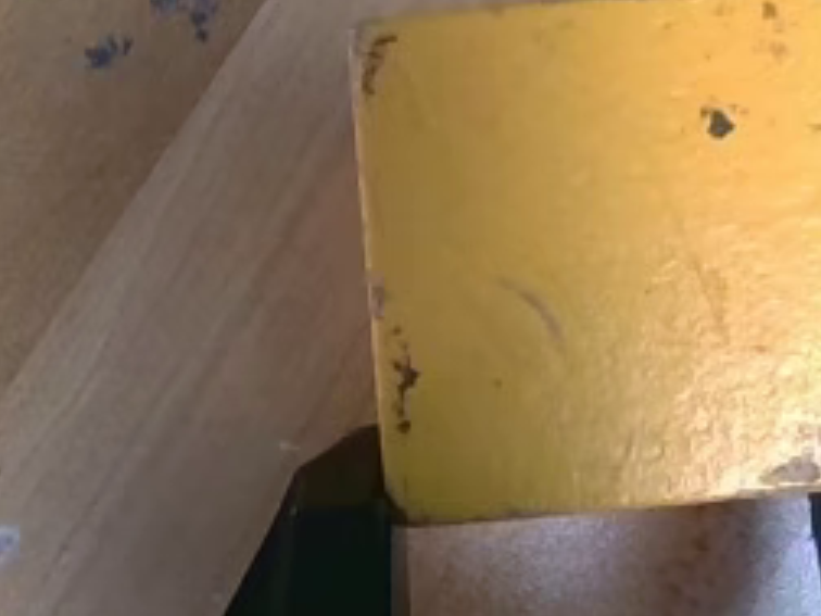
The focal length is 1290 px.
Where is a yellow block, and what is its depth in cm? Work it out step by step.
Pixel: (607, 180)
Opposite edges: (589, 0), (633, 506)
Apparent span = sqrt((633 - 589)^2 + (506 - 0)^2) = 508 px
Physical span: about 3.9 cm
Distance = focal length * physical span / apparent span = 1290 * 3.9 / 508 = 9.9 cm
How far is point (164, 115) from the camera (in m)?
0.139
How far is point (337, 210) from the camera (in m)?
0.140
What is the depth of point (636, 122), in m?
0.098
